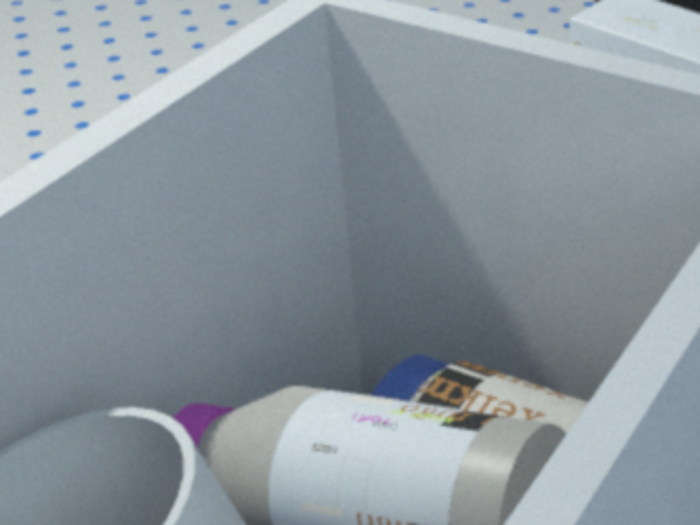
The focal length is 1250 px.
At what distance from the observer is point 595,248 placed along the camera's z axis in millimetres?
450

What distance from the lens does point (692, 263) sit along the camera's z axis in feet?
1.048

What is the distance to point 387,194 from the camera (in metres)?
0.496

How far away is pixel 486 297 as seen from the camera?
1.625 feet

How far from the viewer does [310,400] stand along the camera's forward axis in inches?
14.79

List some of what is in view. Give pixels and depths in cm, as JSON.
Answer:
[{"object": "bottle", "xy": [373, 477], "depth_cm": 34.5}]

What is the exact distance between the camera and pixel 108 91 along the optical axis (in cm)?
88.4

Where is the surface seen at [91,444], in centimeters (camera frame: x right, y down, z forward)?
(-7.4, 5.3, 37.7)

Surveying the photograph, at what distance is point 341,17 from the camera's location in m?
0.460

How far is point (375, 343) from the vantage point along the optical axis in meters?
0.550
